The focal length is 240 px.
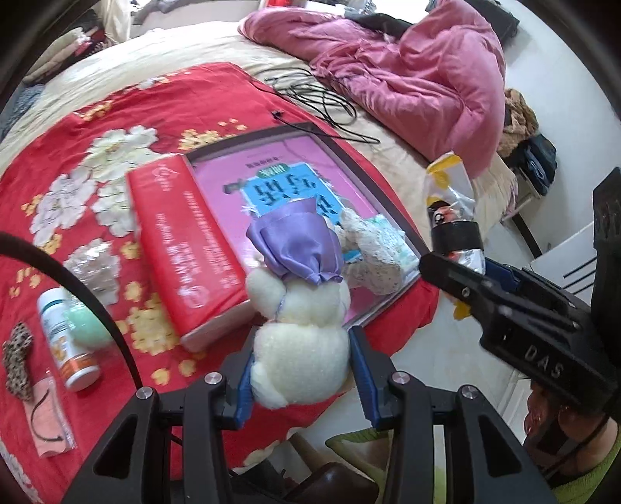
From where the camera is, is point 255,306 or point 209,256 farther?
point 209,256

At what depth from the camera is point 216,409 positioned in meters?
0.07

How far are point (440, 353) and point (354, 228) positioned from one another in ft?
2.86

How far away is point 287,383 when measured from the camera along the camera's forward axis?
8.8 centimetres

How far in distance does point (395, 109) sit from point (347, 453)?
2.337 ft

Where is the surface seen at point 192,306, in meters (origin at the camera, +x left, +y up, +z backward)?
(0.081, -0.024, -0.151)

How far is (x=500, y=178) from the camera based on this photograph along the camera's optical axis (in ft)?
2.06

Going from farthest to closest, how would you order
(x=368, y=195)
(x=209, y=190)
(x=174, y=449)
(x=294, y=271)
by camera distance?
1. (x=368, y=195)
2. (x=209, y=190)
3. (x=174, y=449)
4. (x=294, y=271)

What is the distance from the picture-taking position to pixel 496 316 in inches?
2.84

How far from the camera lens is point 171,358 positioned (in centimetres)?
19.7

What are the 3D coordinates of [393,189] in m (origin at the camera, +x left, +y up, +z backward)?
(-0.148, 0.142, -0.380)

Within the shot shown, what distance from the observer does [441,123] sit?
367mm

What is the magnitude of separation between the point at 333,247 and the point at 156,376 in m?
0.21

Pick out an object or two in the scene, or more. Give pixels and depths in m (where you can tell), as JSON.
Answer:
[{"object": "pink quilt", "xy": [408, 66]}, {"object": "pill bottle", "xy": [66, 333]}, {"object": "leopard scrunchie", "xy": [18, 361]}, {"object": "red floral cloth", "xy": [97, 128]}, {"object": "cream lace plush", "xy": [373, 252]}, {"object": "red box", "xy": [186, 240], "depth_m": 0.168}]

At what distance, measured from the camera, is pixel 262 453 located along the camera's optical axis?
0.632ft

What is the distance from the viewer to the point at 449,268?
4.68 inches

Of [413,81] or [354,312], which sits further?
[413,81]

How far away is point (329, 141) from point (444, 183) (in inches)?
10.66
